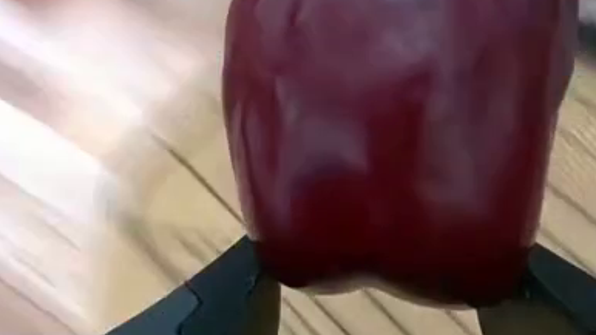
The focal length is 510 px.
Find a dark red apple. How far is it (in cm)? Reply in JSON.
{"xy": [405, 8], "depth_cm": 7.4}
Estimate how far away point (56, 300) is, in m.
0.32
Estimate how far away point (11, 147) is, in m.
0.36
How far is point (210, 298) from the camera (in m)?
0.07
